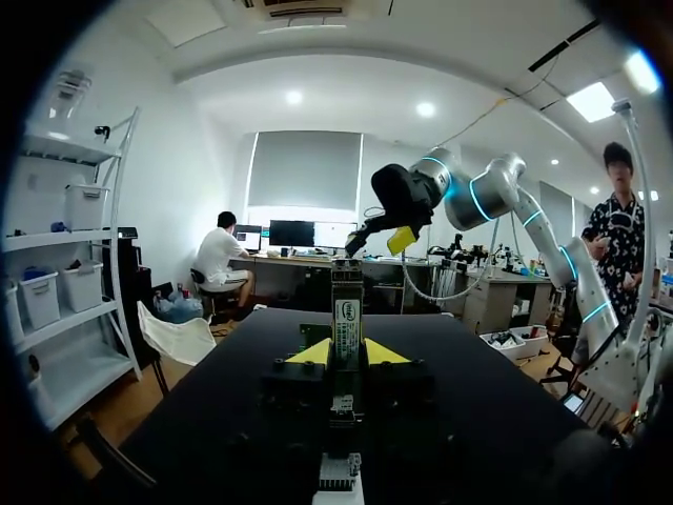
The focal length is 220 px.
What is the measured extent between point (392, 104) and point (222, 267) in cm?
262.7

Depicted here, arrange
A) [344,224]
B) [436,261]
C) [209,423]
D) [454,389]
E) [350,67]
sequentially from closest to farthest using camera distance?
[209,423]
[454,389]
[350,67]
[436,261]
[344,224]

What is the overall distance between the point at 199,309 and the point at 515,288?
2881mm

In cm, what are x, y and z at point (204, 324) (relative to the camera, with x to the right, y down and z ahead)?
(-86.5, 40.8, 110.0)

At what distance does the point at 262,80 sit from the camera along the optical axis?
5.560 feet

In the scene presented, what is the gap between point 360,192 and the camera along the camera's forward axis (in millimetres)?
2986

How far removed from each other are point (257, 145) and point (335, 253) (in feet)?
6.932

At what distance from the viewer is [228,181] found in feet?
9.637

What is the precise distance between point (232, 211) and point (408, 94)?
290.3 centimetres

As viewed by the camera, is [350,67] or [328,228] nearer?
[350,67]

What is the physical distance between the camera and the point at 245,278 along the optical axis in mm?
2256

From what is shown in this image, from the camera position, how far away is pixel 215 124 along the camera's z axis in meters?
2.277

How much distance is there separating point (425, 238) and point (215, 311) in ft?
9.502

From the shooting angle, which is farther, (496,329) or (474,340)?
(496,329)

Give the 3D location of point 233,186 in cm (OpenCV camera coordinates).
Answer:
(-176.5, -110.5, 301.8)

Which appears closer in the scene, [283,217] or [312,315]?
[312,315]

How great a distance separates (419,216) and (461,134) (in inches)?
118.30

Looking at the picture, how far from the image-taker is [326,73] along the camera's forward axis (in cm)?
164.5

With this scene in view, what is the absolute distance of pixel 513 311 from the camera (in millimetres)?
1691

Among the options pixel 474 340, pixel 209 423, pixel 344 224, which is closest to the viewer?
pixel 209 423

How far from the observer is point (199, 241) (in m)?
2.433

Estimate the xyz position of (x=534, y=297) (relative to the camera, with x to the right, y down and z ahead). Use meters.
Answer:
(1.968, 0.417, 1.670)

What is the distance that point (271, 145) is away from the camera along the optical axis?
9.663ft
